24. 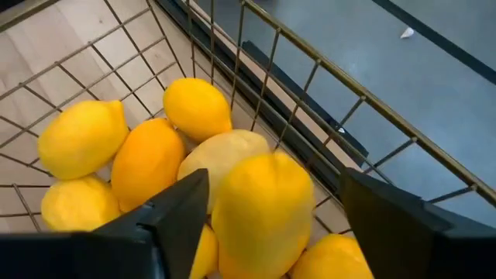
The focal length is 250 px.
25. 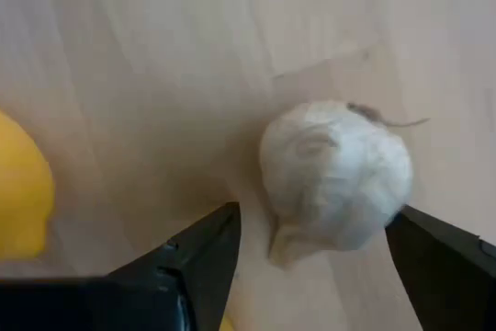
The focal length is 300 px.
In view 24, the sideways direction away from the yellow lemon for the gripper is right.
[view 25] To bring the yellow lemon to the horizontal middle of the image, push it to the right.
